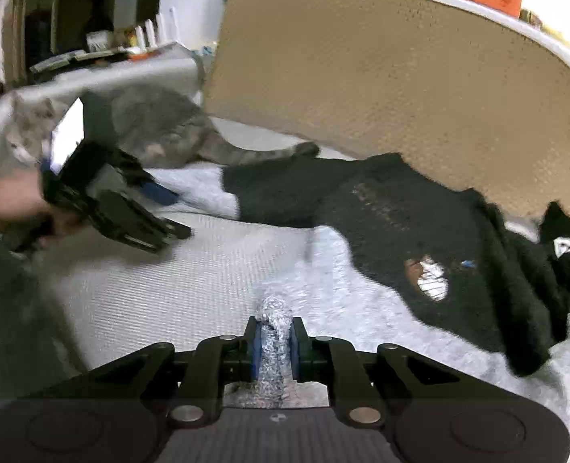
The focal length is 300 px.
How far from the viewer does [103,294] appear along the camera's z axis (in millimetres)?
274

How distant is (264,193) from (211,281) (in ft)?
0.55

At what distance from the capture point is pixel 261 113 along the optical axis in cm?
71.1

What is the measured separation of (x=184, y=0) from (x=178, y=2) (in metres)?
0.03

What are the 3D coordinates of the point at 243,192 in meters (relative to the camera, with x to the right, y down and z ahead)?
(-0.058, -0.056, 0.425)

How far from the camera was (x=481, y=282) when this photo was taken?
13.42 inches

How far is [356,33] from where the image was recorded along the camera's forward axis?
1.752 feet

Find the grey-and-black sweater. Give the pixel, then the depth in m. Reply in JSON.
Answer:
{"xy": [416, 228], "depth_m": 0.415}

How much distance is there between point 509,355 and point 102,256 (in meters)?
0.49

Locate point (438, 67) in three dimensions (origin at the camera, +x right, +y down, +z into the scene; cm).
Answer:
(30.1, -32.6, 47.3)

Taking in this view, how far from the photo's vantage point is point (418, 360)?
7.5 cm

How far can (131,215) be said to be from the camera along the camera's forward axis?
9.75 inches

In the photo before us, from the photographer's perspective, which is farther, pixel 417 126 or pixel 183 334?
pixel 417 126

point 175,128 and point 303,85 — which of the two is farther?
point 303,85

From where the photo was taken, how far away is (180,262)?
32.6 cm

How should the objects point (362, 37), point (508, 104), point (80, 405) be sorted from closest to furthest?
point (80, 405), point (508, 104), point (362, 37)

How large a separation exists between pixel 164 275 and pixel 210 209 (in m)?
0.12

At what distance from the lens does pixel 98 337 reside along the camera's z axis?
0.23 metres
